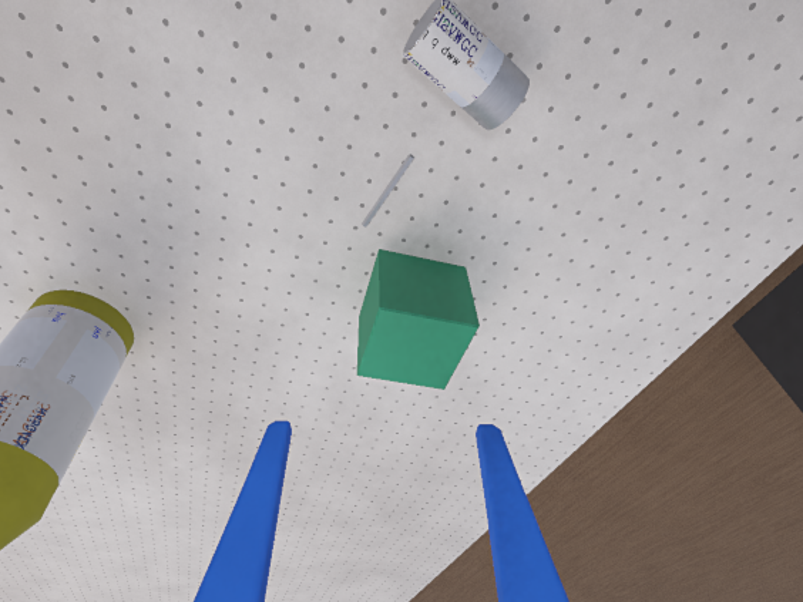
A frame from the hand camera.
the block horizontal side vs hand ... right
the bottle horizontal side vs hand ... left
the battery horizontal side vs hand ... right
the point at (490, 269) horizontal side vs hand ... right
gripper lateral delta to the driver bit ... 1mm right
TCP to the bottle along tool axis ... 42mm
